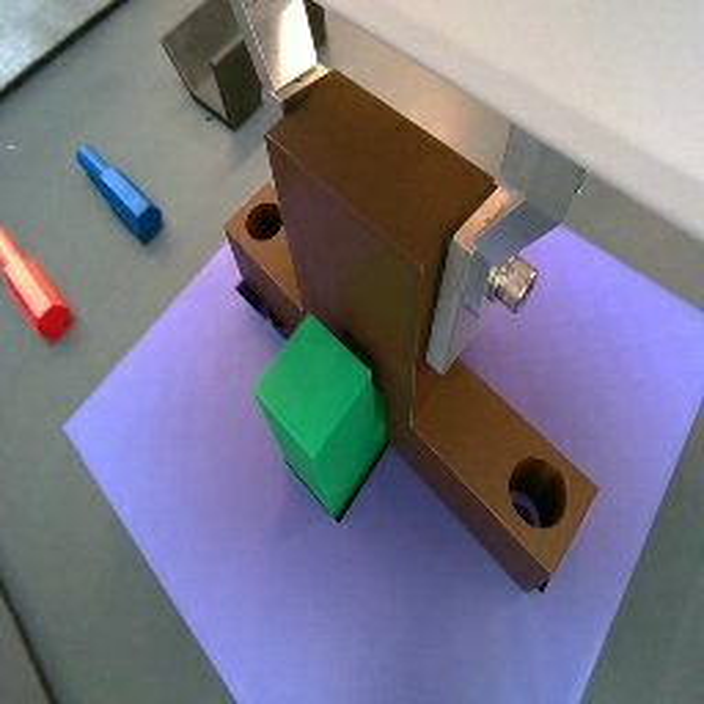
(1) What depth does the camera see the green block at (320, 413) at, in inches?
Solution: ~5.7 inches
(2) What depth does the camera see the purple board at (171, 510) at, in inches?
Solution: ~7.6 inches
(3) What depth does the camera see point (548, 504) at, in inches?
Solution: ~7.0 inches
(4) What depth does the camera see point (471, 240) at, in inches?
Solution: ~4.4 inches
